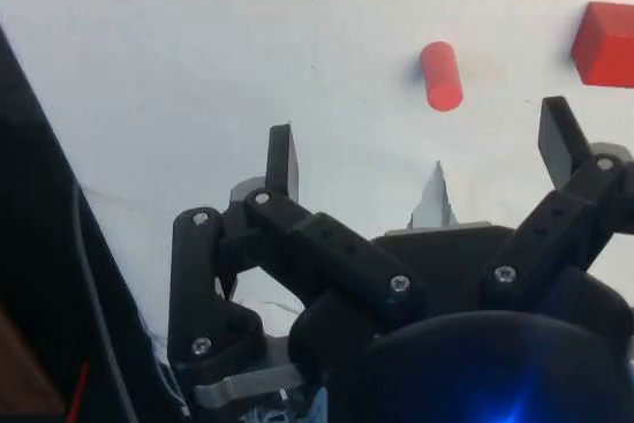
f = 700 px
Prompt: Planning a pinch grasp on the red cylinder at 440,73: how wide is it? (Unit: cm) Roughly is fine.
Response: Just about 3 cm.

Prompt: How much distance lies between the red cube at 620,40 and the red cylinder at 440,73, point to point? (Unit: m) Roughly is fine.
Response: It comes to 0.14 m.

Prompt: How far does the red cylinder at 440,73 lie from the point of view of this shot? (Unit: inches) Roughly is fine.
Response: Roughly 23 in from the viewpoint.

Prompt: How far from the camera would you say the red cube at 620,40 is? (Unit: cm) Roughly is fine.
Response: About 55 cm from the camera.

